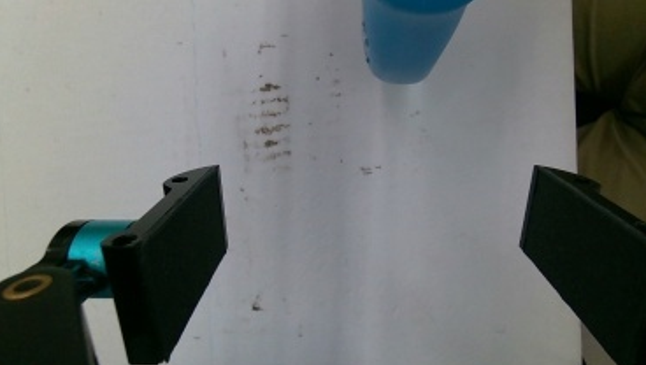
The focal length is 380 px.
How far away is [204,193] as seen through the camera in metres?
0.096

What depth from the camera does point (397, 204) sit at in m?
0.301

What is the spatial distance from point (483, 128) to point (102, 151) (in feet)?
1.032

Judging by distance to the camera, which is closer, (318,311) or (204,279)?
(204,279)

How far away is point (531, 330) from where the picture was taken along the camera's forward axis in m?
0.291

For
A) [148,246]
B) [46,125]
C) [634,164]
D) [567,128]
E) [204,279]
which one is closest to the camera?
[148,246]

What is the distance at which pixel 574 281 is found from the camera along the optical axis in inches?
3.25

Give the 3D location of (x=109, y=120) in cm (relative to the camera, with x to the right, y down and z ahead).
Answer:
(-18.0, -5.3, 32.9)

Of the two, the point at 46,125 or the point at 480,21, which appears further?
the point at 46,125

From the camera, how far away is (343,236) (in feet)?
1.006

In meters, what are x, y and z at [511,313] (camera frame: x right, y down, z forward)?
(0.149, 0.103, 0.292)

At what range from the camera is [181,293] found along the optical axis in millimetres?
84

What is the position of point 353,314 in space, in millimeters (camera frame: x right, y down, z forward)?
(25, 107, 308)

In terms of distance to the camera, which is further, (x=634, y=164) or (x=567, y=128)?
(x=634, y=164)

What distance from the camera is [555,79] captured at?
28.3cm

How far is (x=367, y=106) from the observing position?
30.2cm

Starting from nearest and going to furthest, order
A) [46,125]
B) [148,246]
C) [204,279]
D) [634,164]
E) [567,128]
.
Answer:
[148,246] → [204,279] → [567,128] → [46,125] → [634,164]

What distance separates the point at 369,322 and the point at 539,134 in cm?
20.0

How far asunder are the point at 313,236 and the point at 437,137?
12.6cm

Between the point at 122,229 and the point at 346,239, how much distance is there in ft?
0.775

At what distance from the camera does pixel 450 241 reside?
11.68 inches

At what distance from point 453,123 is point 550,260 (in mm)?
217
